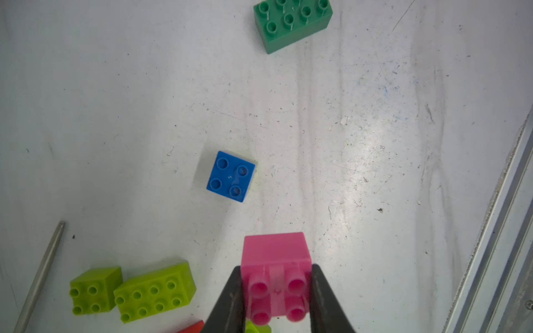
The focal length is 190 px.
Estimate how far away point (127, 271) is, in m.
0.19
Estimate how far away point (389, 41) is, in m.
0.18
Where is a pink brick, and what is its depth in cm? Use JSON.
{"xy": [276, 258], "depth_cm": 8.3}
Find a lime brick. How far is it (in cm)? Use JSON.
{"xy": [161, 290], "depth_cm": 17.3}
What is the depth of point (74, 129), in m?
0.17
